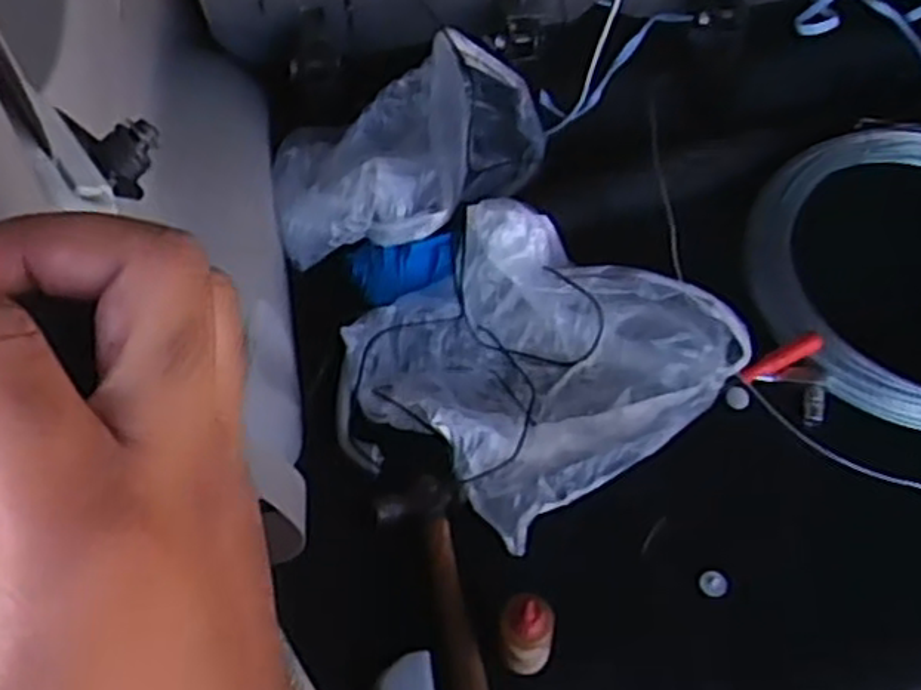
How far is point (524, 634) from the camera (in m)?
0.760
